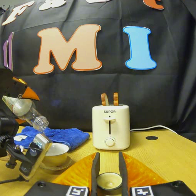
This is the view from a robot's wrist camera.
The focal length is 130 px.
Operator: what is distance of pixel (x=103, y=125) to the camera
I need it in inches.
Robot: 15 in.
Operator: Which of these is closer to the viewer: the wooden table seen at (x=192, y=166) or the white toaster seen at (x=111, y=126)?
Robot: The wooden table is nearer the lens.
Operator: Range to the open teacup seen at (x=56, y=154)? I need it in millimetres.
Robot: Its depth is about 242 mm.
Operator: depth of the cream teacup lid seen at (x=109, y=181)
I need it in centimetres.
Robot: Somewhere near 9 cm.
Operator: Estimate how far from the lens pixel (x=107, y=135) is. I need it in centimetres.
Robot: Estimated at 38 cm.
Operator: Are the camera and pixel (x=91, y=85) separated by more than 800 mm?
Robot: Nope
